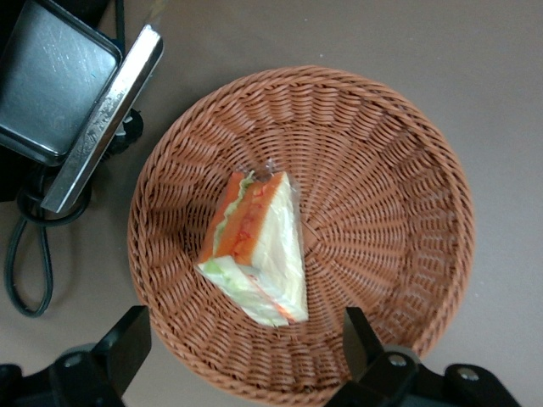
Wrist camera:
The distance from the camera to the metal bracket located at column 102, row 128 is 23.8 centimeters.
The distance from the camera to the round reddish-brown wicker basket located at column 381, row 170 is 31.0 centimeters.
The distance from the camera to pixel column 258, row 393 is 29.0 centimeters.
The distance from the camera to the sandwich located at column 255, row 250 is 20.2 centimeters.
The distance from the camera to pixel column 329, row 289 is 32.0 centimeters.
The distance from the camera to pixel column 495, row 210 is 33.4 centimeters.
